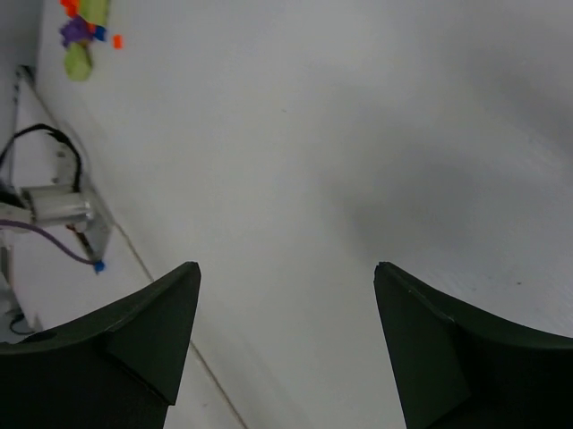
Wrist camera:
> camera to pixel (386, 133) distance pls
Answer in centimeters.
25.2
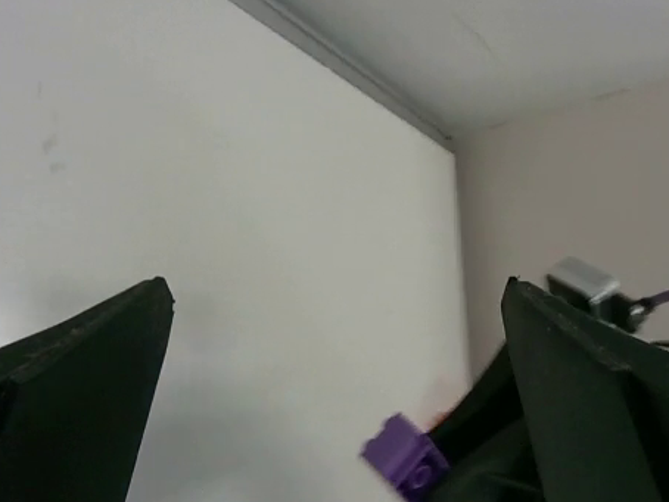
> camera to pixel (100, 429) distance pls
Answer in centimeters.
11.4
